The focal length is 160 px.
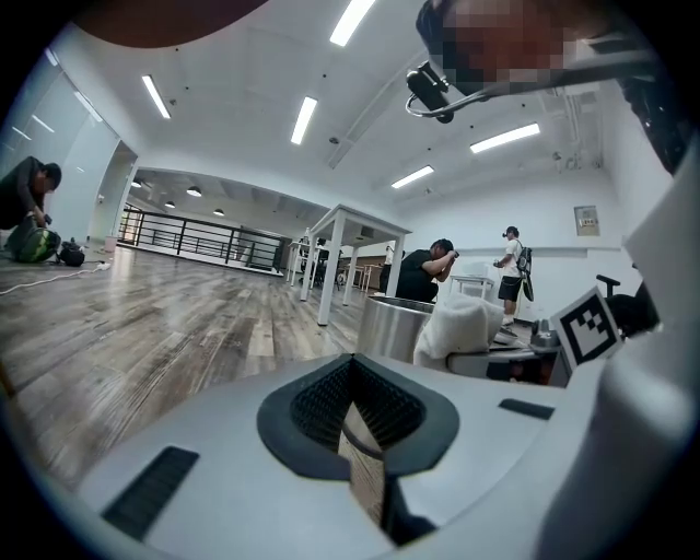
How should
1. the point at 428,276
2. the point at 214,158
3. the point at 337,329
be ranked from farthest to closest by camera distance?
the point at 214,158
the point at 428,276
the point at 337,329

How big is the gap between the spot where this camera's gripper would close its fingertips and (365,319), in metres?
0.187

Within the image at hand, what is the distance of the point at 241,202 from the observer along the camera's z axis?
4336 mm

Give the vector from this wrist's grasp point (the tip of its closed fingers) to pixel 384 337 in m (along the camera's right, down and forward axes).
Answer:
(0.045, 0.043, 0.136)

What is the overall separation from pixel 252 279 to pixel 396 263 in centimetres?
231.6

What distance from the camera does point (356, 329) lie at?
1.015m

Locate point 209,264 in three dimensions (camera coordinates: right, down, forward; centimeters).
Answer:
(-319.7, -26.2, 308.6)

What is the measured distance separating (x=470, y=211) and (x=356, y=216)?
3.929 metres

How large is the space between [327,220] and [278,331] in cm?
84.8

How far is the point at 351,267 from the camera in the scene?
1836 mm

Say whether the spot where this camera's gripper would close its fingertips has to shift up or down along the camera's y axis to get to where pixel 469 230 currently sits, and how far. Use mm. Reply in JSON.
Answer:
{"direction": "up", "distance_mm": 1141}

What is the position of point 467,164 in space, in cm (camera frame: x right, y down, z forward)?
(264.5, -251.4, 285.0)

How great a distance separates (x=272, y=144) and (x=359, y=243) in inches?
165.29

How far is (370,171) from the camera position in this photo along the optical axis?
4.225 metres

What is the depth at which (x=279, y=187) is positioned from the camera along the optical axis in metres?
3.757

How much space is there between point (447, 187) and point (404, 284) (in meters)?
3.905

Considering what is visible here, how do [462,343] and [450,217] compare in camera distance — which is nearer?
[462,343]

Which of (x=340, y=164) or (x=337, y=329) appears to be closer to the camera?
(x=337, y=329)

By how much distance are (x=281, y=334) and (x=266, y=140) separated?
197.42 inches

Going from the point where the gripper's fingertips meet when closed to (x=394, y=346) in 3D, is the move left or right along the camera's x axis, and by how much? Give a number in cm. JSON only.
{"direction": "right", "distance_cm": 5.8}

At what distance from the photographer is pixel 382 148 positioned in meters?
3.294

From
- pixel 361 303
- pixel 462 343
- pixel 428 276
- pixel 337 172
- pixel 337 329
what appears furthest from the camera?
pixel 337 172

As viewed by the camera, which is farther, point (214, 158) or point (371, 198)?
point (371, 198)

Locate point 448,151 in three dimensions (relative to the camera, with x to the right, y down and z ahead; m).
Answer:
(2.129, -2.689, 2.758)

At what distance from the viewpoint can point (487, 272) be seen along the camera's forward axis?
8.764 feet

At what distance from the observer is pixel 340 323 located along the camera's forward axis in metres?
1.105

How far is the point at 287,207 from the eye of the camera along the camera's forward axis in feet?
16.096
